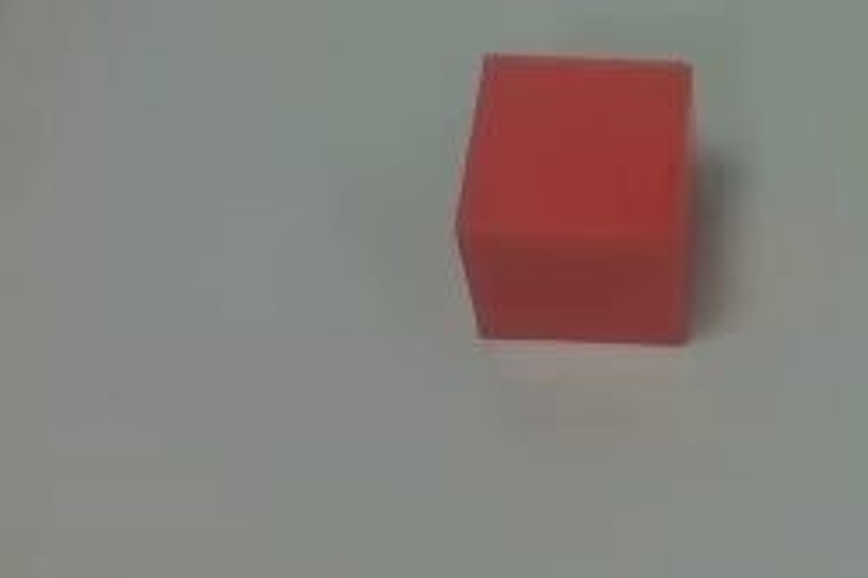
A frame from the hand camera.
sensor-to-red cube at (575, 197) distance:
0.385 meters
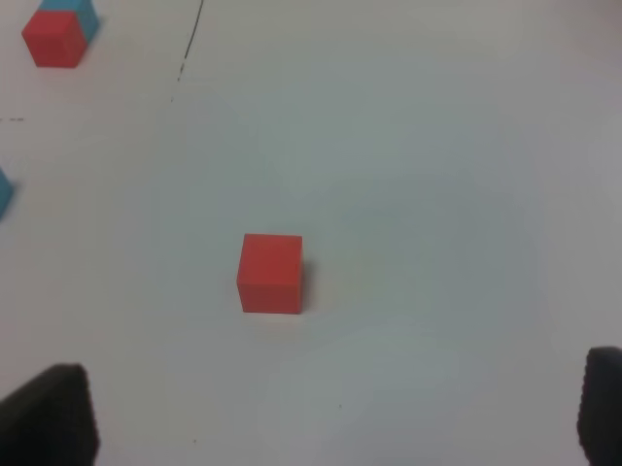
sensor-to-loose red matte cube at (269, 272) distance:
0.385 meters
